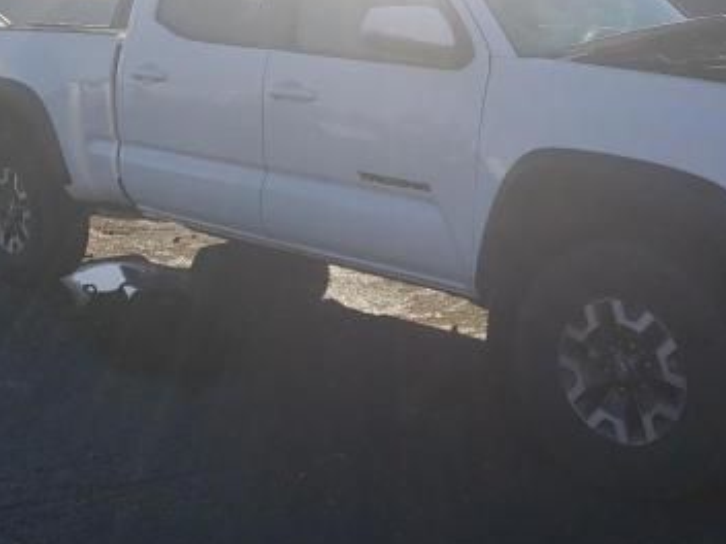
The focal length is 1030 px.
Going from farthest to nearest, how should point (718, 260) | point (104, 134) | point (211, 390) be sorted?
point (104, 134)
point (211, 390)
point (718, 260)

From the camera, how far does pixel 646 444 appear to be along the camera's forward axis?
11.1ft

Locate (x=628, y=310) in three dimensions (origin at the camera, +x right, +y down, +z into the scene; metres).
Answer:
(0.88, 0.13, 3.38)

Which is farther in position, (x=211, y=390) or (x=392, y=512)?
(x=211, y=390)

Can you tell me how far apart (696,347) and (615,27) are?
1.77 metres

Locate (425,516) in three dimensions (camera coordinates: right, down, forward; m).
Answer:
(0.21, 0.81, 3.43)

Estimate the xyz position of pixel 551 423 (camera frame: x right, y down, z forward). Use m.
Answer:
(0.67, 0.54, 3.65)

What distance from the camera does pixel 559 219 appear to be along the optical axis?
3.64 m

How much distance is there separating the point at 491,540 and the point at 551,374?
660mm

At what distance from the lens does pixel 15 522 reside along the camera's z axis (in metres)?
3.49

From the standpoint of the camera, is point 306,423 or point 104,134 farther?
point 104,134

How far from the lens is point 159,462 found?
3934 millimetres

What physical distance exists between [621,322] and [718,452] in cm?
52

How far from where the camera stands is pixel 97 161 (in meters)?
5.60

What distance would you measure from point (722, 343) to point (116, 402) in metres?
2.58

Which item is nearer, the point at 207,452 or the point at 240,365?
the point at 207,452

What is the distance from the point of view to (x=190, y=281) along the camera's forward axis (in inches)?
241

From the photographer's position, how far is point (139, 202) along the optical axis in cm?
549

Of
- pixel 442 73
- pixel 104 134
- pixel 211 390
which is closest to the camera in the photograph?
pixel 442 73

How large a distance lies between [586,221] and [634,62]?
0.58m

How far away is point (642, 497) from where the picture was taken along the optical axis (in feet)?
11.3

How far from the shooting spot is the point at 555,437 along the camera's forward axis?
3.65 meters

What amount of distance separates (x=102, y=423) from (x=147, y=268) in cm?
210
